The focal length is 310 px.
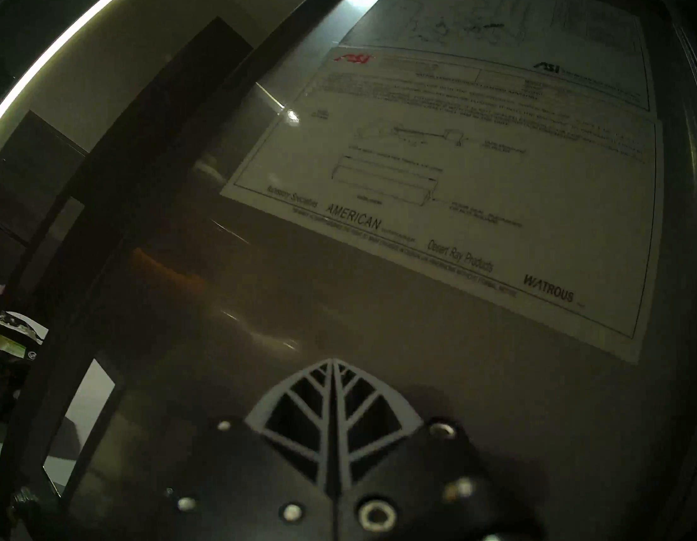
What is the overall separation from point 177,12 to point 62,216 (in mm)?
1659

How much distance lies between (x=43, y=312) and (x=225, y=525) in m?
1.69

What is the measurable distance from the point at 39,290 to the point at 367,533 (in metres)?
1.71

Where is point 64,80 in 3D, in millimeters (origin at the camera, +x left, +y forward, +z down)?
(1757, 1450, -1207)

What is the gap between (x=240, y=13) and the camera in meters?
1.65

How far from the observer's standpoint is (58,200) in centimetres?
112.2

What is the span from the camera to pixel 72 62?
57.34 inches

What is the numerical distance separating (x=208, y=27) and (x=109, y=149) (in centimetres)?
81.2

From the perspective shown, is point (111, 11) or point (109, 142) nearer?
point (109, 142)

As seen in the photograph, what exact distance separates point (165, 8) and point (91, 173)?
1477 mm

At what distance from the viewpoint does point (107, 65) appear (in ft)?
5.21

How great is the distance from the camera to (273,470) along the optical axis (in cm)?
5.9

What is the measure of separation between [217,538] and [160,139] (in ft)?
5.47

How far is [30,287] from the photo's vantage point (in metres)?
1.06

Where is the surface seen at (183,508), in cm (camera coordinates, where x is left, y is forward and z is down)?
(3.1, 4.8, 4.5)

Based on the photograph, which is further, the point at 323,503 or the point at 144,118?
the point at 144,118

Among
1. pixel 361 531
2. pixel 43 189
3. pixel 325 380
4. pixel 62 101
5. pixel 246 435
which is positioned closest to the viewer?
pixel 361 531

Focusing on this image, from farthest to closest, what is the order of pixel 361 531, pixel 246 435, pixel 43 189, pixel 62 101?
1. pixel 62 101
2. pixel 43 189
3. pixel 246 435
4. pixel 361 531

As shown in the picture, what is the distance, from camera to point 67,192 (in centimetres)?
114.2

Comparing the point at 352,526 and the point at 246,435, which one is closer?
the point at 352,526

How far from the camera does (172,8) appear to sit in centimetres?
172.5

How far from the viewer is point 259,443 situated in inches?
2.64

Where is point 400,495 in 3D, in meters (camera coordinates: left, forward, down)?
(-0.010, 0.054, 0.043)
